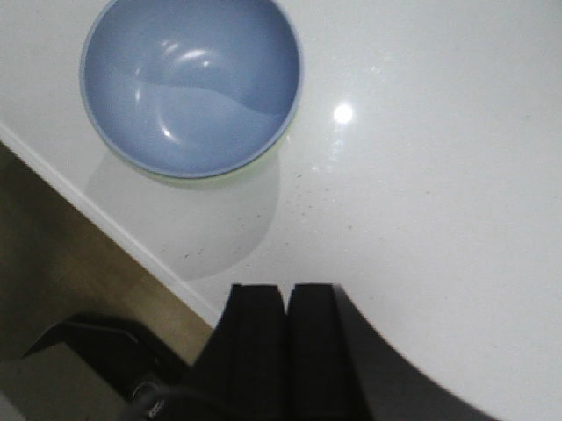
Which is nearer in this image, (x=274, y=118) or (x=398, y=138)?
(x=274, y=118)

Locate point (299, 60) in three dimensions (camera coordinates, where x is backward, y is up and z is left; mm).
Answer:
(-270, 87, -13)

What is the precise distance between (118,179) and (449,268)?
0.245 meters

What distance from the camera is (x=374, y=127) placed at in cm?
34.0

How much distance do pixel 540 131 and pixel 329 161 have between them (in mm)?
169

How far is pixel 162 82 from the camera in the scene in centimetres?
31.6

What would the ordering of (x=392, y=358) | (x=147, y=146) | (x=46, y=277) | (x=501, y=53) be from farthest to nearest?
(x=46, y=277), (x=501, y=53), (x=147, y=146), (x=392, y=358)

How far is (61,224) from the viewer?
3.560ft

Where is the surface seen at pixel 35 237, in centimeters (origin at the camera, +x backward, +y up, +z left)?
(-107.3, -9.1, 59.7)

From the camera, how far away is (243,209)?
0.314 metres

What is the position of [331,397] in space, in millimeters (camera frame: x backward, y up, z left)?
(-77, -35, -9)

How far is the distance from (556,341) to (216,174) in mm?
246

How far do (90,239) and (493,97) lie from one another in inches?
38.48

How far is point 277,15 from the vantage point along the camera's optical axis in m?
0.276

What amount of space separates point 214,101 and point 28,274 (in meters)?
0.938

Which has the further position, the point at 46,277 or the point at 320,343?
the point at 46,277

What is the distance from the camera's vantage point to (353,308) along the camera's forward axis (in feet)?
0.331

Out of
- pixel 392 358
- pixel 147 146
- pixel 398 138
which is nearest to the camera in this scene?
pixel 392 358

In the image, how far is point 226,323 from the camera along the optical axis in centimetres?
9.4

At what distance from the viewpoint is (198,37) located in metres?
0.313

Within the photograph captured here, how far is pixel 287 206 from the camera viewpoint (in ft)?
1.032

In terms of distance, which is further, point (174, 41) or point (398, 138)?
point (398, 138)

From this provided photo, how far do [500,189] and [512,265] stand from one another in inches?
2.23
